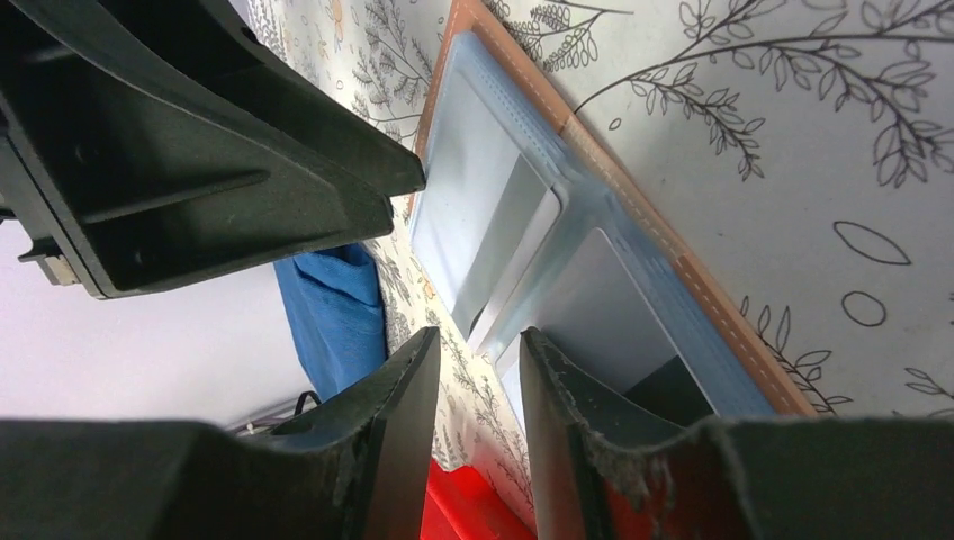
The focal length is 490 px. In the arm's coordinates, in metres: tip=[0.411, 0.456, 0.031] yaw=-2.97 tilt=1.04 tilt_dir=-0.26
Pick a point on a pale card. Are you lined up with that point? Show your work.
Pale card: pixel (478, 203)
Where the gripper would land, going straight down: (515, 321)
Error right in the picture ≈ -0.020 m
Error up in the picture ≈ 0.034 m
Picture right, in the arm's axes = (cos(yaw), sin(yaw)) = (cos(-2.97), sin(-2.97)) = (-0.985, -0.171)
Picture up, in the arm's axes = (-sin(yaw), cos(yaw)) = (0.171, -0.985)
Move = error right × picture right + error up × picture up = -0.020 × (-0.985, -0.171) + 0.034 × (0.171, -0.985) = (0.026, -0.030) m
New position = tip + move = (0.411, 0.456) + (0.026, -0.030) = (0.437, 0.426) m
Length of the move = √(0.026² + (-0.030)²) = 0.040 m
Lined up (within 0.02 m)? 0.040 ≥ 0.02, so no
